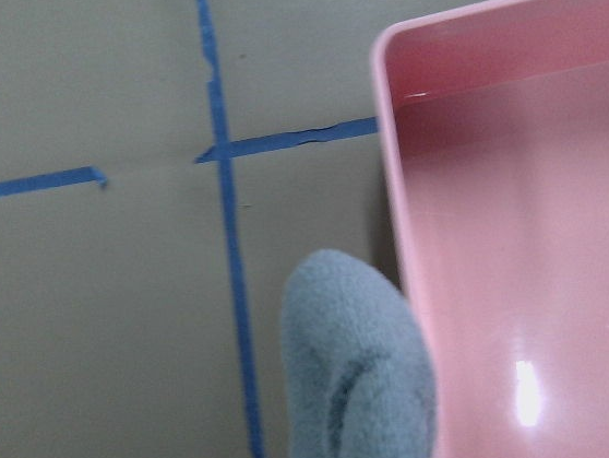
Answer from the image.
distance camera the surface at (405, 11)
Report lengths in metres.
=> roughly 0.31 metres
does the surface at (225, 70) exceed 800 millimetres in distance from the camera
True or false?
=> false
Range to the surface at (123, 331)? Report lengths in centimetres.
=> roughly 34 centimetres
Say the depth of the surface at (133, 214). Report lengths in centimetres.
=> roughly 34 centimetres
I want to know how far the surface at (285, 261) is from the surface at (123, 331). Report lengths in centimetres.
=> roughly 12 centimetres
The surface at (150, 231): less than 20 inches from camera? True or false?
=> true
